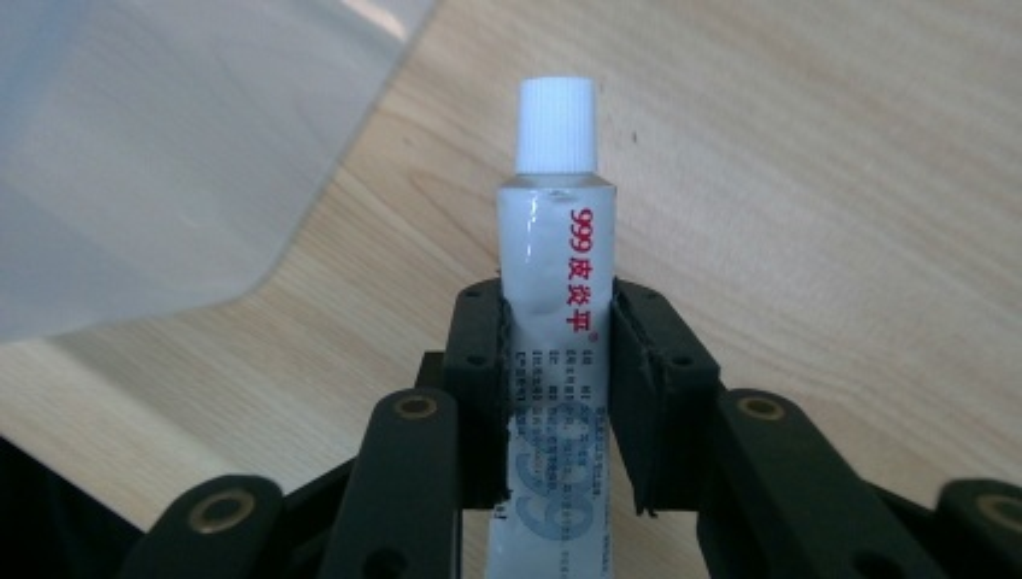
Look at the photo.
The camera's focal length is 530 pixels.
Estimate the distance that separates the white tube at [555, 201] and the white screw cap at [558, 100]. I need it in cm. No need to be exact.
2 centimetres
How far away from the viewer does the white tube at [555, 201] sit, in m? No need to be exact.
0.09 metres
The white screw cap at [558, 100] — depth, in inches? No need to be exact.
4 inches
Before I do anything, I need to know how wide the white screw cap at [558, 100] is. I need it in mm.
13 millimetres
